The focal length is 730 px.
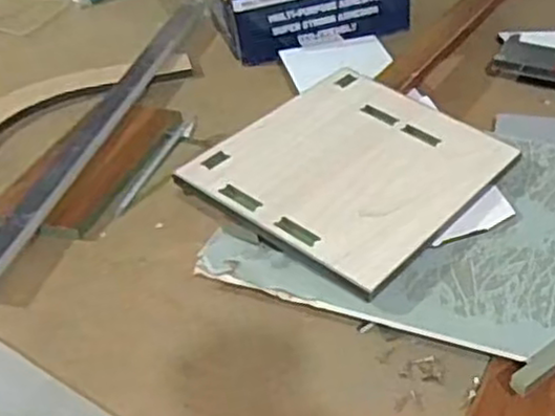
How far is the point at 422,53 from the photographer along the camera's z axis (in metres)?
1.07

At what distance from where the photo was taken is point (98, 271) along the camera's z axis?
2.790 ft

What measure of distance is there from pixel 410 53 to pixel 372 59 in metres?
0.06

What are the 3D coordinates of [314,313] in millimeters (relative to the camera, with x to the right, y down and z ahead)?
(39, 110, 756)

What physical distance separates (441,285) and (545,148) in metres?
0.28

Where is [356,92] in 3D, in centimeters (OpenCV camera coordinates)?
(10.3, -14.6, 94.0)

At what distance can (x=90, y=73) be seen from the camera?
1115 mm

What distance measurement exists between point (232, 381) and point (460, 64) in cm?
62.5

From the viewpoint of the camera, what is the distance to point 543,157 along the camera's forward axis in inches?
34.78

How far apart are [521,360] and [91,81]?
0.74m

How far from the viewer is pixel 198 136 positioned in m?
1.01

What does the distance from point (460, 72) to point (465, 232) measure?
1.238 feet

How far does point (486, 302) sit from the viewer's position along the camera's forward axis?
0.71 m

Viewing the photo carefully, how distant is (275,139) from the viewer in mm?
886

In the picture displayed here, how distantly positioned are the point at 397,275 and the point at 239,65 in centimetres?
52.5

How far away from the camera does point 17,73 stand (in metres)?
1.20

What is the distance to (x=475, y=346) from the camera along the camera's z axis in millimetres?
677

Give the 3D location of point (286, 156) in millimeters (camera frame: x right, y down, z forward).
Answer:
(14, -59, 863)
